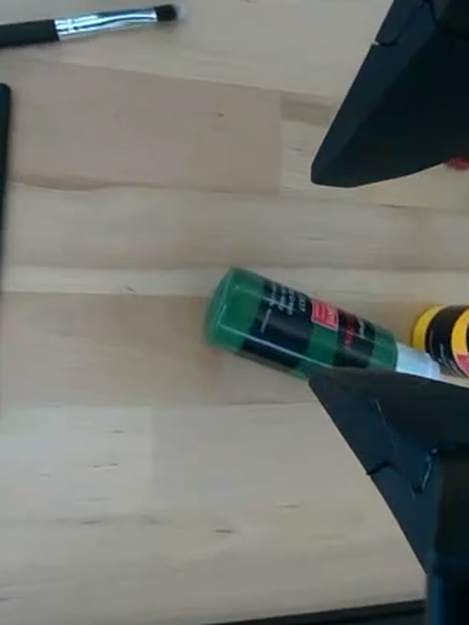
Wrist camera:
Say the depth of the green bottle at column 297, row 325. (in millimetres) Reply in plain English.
It's 194 mm away.
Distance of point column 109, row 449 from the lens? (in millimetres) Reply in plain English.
The depth is 210 mm.
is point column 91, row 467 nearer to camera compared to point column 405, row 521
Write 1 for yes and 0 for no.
0
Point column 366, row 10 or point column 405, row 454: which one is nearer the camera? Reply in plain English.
Point column 405, row 454.
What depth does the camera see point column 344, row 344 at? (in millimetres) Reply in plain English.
Its depth is about 197 mm.
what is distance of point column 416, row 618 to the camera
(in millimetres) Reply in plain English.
Estimated at 229 mm.
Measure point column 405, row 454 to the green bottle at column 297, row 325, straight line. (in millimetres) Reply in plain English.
The distance is about 131 mm.
